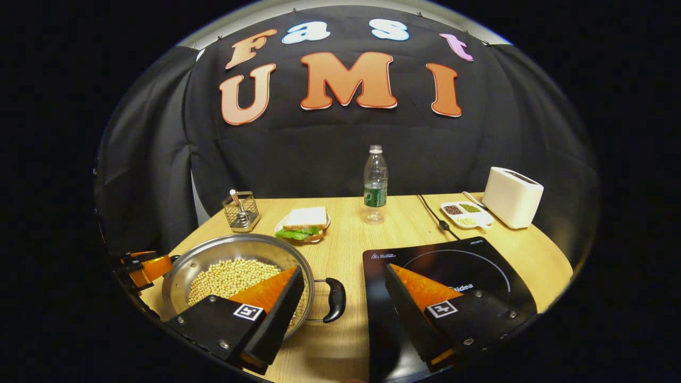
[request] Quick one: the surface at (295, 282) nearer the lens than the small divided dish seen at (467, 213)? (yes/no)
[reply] Yes
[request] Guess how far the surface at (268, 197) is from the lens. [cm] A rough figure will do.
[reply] About 76 centimetres from the camera.
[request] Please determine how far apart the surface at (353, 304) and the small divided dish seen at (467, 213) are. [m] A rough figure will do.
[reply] Around 0.46 metres.
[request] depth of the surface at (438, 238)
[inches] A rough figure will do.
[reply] Estimated at 15 inches.
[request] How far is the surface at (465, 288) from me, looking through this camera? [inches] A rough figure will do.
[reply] Looks like 6 inches.
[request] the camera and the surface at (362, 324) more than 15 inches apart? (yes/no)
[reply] No
